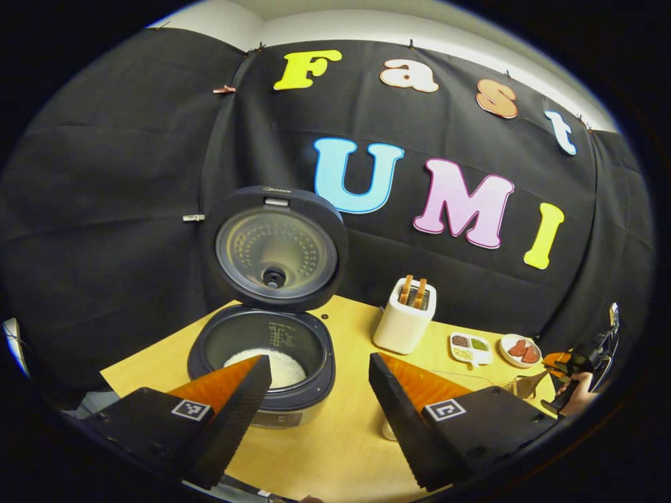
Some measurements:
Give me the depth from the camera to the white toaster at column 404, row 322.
50.2 cm

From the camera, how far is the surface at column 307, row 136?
76.7 cm

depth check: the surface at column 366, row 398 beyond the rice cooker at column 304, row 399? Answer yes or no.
yes

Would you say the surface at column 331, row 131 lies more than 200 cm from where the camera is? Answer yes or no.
no

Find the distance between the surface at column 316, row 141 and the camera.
76.2 cm

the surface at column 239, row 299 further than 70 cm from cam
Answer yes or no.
no

